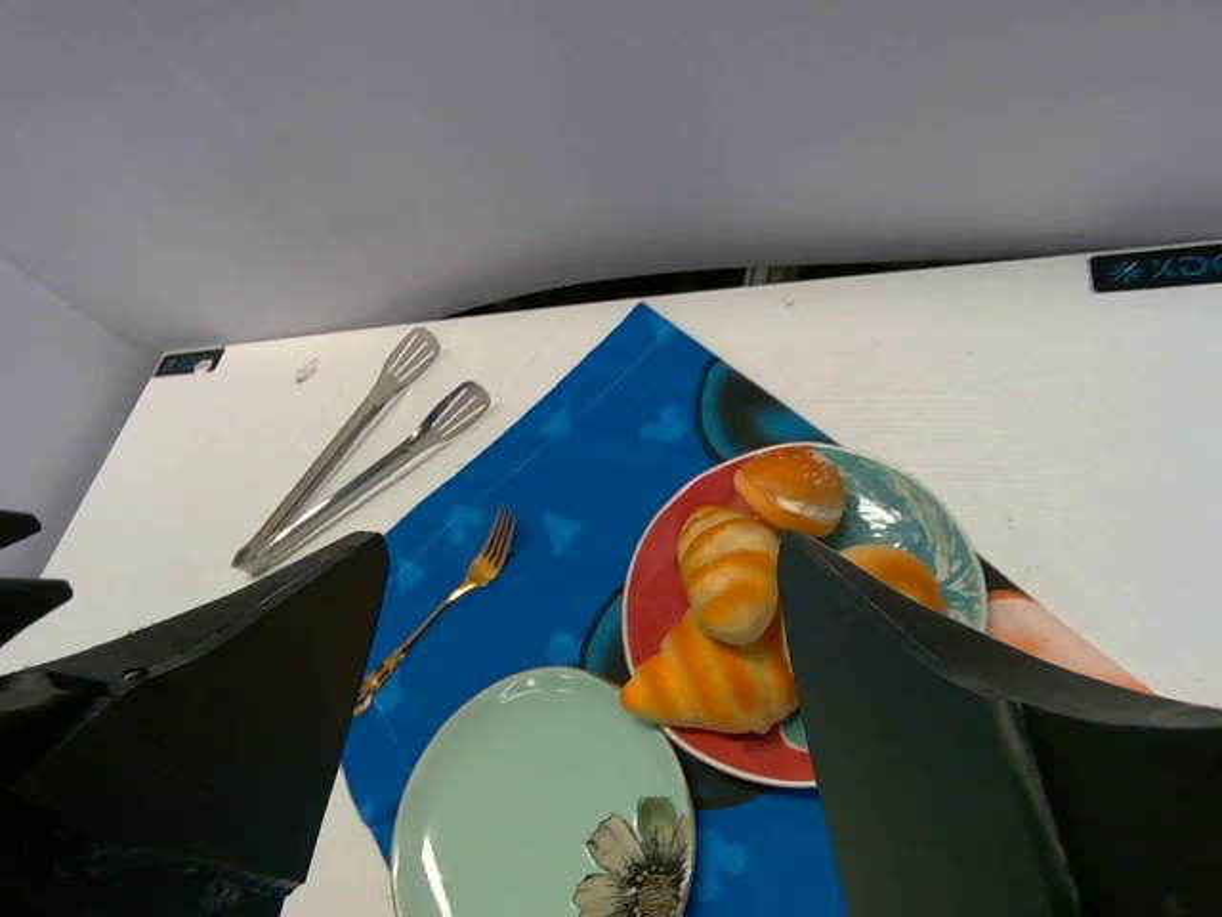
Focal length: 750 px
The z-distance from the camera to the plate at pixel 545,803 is 18.3 inches.
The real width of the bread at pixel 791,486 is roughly 2.5 inches.
